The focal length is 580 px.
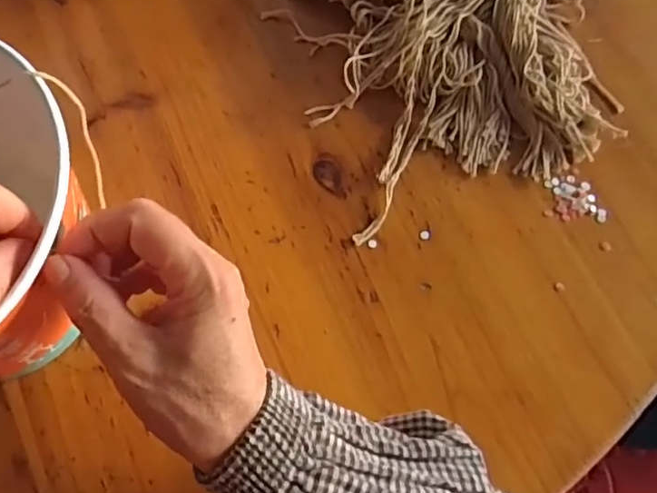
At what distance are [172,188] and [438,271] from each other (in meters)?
0.178

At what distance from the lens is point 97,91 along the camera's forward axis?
1.246 feet

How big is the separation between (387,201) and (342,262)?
51 millimetres

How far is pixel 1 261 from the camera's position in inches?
8.05

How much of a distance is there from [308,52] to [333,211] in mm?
124

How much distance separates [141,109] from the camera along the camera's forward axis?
1.252 feet

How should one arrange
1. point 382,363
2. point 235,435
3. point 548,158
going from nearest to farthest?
point 235,435
point 382,363
point 548,158

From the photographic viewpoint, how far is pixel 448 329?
1.198 feet

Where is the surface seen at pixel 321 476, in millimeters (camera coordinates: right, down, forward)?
(-4, 91, 241)

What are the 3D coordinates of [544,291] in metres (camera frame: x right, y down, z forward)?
(0.131, 0.026, 0.380)

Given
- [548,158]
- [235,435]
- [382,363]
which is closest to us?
[235,435]

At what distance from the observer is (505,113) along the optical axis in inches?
16.06

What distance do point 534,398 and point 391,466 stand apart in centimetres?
12.9

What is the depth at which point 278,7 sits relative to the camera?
419 millimetres

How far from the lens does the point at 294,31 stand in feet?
1.360

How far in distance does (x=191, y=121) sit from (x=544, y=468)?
30.0 centimetres

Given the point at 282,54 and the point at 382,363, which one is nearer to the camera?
the point at 382,363

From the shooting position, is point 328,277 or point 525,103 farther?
point 525,103

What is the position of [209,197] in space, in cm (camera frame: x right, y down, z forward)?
(-7.9, -3.3, 36.8)

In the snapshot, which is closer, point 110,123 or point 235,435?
point 235,435

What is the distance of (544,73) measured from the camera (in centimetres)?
40.4

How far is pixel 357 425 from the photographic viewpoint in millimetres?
284

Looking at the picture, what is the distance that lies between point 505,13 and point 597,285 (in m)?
0.193
